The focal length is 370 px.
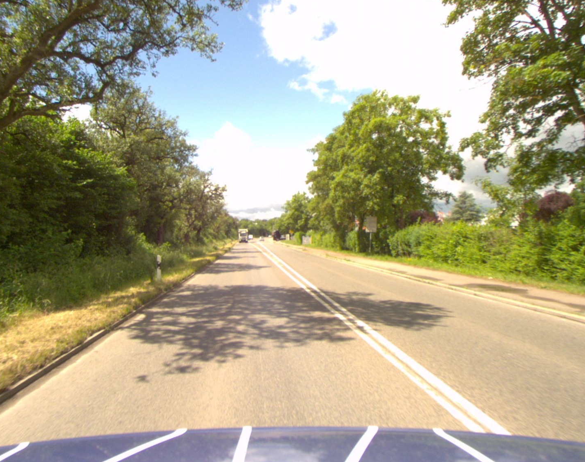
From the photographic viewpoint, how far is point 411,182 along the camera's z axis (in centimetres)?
2610

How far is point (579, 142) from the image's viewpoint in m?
14.0

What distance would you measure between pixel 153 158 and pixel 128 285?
985 cm

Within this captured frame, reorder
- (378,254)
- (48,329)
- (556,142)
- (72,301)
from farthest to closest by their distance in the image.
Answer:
(378,254), (556,142), (72,301), (48,329)

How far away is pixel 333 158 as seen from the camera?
3233 cm

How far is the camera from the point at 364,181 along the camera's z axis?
26729 mm

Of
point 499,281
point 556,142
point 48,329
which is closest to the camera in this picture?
point 48,329

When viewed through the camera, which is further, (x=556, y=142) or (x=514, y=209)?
(x=514, y=209)

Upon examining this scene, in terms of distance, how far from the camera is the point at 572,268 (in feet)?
40.8

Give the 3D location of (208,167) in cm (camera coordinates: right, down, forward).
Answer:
(-921, -671, 3894)

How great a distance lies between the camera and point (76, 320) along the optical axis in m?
7.23

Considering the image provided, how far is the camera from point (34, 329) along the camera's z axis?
21.2 feet

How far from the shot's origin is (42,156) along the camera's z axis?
11.6 metres

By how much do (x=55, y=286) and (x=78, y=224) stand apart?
4568 millimetres

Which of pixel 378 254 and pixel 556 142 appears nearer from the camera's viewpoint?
pixel 556 142

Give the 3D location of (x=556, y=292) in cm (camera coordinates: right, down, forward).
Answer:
(724, 174, 1140)

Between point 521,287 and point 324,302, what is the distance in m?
7.02

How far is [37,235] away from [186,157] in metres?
10.2

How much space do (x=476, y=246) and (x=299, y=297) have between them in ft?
35.5

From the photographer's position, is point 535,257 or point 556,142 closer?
point 535,257

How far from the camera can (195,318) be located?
306 inches

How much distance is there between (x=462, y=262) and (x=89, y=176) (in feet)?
55.5

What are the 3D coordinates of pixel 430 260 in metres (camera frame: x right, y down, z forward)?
(7.22, 1.65, 21.16)
